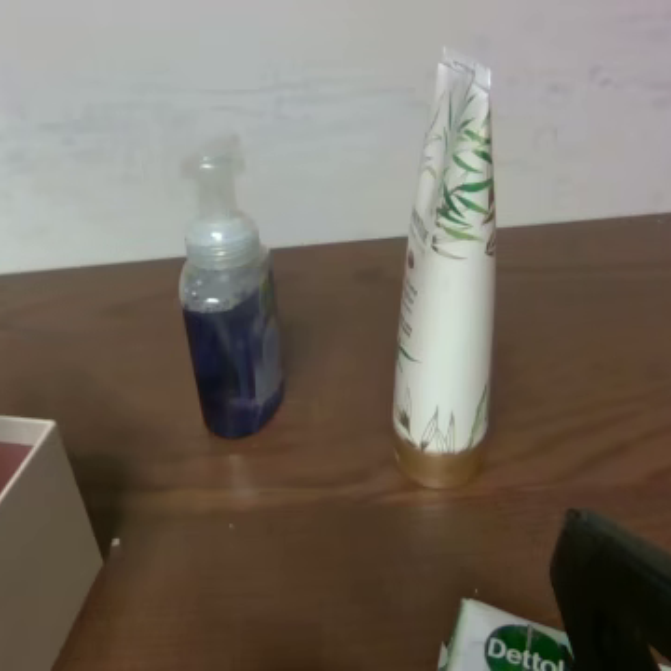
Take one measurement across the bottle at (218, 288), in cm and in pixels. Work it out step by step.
Real size ~ 5.4 cm
Edge pixels: (179, 293), (272, 283)
Apparent size = sqrt((272 - 179)**2 + (293 - 283)**2) = 94 px
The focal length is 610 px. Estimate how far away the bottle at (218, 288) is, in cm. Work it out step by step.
Depth = focal length * real size / apparent size = 610 * 5.4 / 94 = 35.0 cm
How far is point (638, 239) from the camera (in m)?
0.548
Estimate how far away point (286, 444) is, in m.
0.363
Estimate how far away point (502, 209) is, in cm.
58.1
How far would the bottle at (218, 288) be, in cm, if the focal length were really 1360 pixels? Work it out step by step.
Depth = focal length * real size / apparent size = 1360 * 5.4 / 94 = 78.1 cm
